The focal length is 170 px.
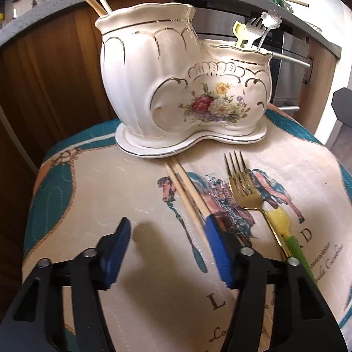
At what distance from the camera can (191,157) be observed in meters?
0.179

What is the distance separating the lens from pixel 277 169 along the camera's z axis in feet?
0.537

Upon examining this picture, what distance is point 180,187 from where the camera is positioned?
0.508ft

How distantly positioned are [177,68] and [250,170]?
122 millimetres

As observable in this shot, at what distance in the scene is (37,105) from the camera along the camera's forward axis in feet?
0.867

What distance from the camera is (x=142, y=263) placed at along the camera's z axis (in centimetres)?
11.0

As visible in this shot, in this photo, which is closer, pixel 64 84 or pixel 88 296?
pixel 88 296

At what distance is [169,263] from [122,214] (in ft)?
0.194

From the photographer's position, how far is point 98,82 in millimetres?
302

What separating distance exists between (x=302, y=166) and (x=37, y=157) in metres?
0.584

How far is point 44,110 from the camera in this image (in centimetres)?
28.2

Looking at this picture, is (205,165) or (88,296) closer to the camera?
(88,296)

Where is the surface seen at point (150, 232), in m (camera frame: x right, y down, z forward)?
(-0.020, 0.045, 0.127)

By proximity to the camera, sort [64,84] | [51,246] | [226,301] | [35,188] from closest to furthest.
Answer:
[226,301]
[51,246]
[35,188]
[64,84]

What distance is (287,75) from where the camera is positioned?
445 millimetres

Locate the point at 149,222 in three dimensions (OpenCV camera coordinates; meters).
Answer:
(-0.021, 0.038, 0.132)

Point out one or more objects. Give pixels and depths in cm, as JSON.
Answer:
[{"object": "white ceramic holder", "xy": [181, 89], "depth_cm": 11.4}, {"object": "quilted cloth-covered table", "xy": [119, 184], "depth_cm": 15.9}, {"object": "chopsticks", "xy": [184, 195], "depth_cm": 14.9}]

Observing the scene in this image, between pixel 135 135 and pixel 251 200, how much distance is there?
0.127 meters
